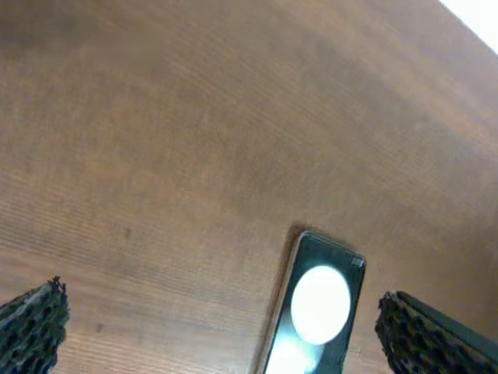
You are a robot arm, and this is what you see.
Give the horizontal offset in the image from the fingertips to the phone at (308, 332).
A: left by 6.0 cm
B: right by 6.0 cm
B: right by 6.0 cm
How far to go forward till I'm level with the phone at (308, 332)?
A: 16.5 cm
B: 7.1 cm
C: 10.8 cm
D: 25.2 cm
C: 10.8 cm
